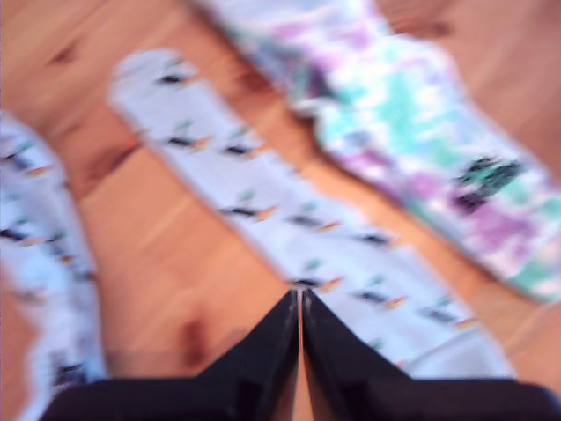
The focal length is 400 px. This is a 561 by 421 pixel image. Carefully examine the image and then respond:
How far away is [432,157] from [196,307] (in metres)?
0.183

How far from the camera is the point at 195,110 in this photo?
28.2 centimetres

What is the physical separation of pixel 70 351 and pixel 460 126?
0.922 ft

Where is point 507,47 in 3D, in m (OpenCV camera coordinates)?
(0.169, -0.122, 0.297)

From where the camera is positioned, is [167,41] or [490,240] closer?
[490,240]

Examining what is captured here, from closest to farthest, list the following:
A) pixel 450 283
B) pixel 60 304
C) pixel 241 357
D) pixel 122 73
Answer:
pixel 241 357 → pixel 60 304 → pixel 450 283 → pixel 122 73

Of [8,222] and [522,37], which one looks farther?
[522,37]

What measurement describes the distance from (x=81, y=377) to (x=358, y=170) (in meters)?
0.207

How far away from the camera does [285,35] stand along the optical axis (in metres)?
0.251

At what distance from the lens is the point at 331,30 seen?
9.85 inches

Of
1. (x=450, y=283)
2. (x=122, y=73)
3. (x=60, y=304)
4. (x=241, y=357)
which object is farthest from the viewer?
(x=122, y=73)

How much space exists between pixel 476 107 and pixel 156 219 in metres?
0.238

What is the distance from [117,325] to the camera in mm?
254

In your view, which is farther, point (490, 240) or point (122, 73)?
point (122, 73)

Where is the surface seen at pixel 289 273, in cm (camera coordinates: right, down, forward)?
(0.6, 4.0, 25.4)

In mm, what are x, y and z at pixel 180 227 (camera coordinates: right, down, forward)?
(-66, 12, 267)

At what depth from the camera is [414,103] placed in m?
0.261

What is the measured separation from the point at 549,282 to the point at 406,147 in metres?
0.122

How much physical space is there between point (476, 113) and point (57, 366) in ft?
1.020

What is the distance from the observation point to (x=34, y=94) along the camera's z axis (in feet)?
0.939

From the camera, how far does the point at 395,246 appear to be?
10.20 inches

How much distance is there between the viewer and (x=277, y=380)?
0.088 metres

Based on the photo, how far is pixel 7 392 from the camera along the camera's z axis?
246mm
